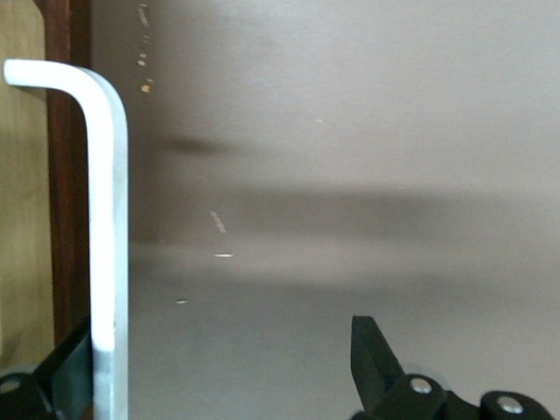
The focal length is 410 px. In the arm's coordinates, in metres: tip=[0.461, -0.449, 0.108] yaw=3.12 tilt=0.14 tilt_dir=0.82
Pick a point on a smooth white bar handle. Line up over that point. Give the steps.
Smooth white bar handle: pixel (100, 102)
Where the gripper would land: (258, 229)
Gap right in the image ≈ -0.033 m
Gap up in the image ≈ 0.089 m
Image right, in the arm's axes = (cos(yaw), sin(yaw)) = (cos(3.12), sin(3.12)) = (-1.000, 0.022)
Image up, in the arm's axes = (-sin(yaw), cos(yaw)) = (-0.022, -1.000)
Move = gap right × image right + gap up × image up = -0.033 × (-1.000, 0.022) + 0.089 × (-0.022, -1.000) = (0.031, -0.090) m
Goal = tip + move = (0.461, -0.449) + (0.031, -0.090) = (0.492, -0.539) m
Length of the move = √(0.031² + (-0.090)²) = 0.095 m
Lined up before moving (within 0.02 m)? 0.095 ≥ 0.02, so no
